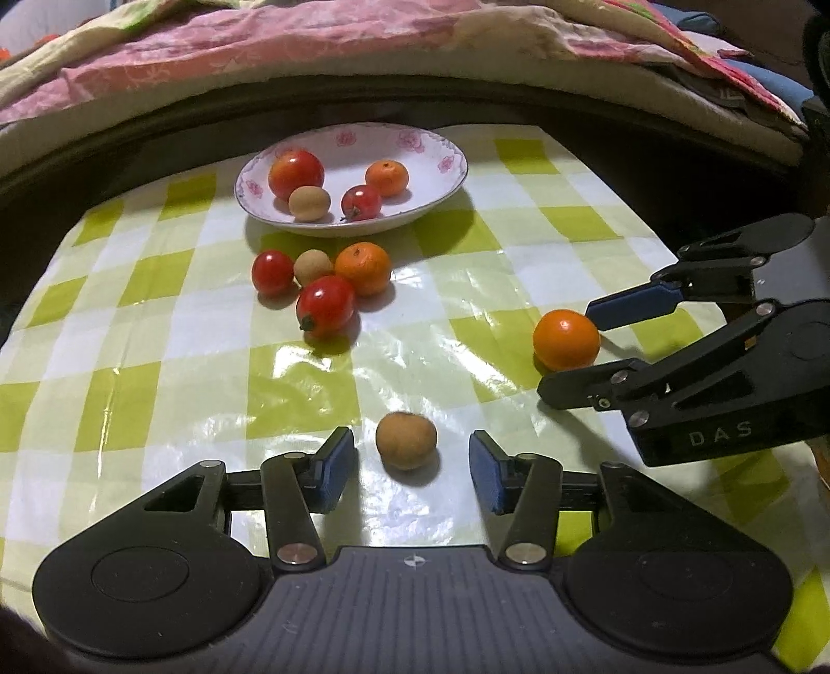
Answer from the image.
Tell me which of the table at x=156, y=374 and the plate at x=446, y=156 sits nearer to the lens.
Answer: the table
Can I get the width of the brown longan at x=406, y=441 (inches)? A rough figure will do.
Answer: 1 inch
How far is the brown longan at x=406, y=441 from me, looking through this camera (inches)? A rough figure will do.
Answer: 6 inches
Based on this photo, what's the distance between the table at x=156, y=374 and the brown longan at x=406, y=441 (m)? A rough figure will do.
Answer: 0.15 meters
